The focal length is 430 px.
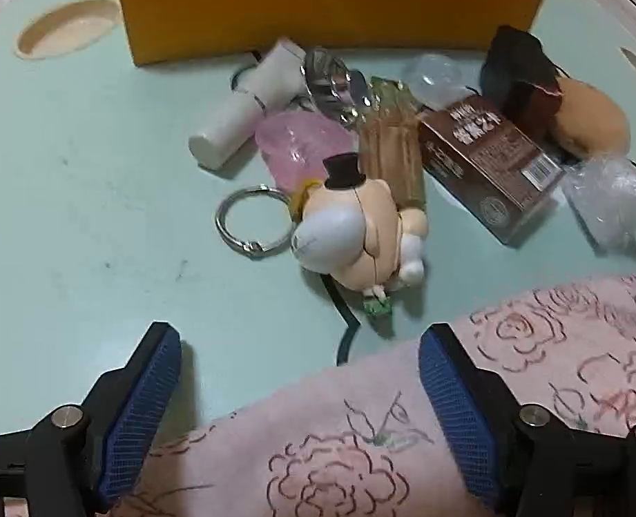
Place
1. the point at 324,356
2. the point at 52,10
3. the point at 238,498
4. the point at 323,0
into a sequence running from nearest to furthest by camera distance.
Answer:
the point at 238,498 < the point at 324,356 < the point at 323,0 < the point at 52,10

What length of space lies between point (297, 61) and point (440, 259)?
0.351ft

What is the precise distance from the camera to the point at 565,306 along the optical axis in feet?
0.407

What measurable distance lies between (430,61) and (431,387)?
15.1cm

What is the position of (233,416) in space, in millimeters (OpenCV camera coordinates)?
(-22, 43, 108)

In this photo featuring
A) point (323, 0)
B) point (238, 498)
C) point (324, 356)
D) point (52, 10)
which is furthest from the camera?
point (52, 10)

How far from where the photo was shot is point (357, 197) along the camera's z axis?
115 mm

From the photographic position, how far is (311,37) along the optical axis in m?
0.197

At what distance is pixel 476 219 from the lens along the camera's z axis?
0.158 m

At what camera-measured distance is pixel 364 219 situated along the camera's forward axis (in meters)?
0.113

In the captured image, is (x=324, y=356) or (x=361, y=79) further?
(x=361, y=79)

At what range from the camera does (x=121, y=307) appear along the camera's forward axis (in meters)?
0.126

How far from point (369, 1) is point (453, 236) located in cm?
12.5

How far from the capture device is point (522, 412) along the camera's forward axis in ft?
0.249

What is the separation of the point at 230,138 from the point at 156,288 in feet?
0.198

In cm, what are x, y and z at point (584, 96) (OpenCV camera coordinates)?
(13.1, -7.4, 16.5)

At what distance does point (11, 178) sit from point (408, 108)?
171 millimetres

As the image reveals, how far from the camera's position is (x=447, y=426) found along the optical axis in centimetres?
9.4

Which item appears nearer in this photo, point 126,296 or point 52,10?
point 126,296

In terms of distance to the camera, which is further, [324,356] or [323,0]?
[323,0]

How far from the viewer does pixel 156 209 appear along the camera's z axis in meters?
0.146

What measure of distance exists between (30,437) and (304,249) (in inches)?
3.20

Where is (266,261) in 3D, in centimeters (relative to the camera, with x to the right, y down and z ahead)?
(-1.7, 0.1, 14.0)
